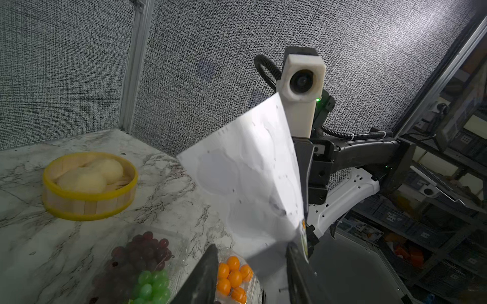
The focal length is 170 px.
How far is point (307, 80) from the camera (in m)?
0.15
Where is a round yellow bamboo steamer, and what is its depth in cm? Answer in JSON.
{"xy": [89, 184], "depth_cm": 34.6}
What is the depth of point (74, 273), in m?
0.28
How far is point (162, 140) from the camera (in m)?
0.75
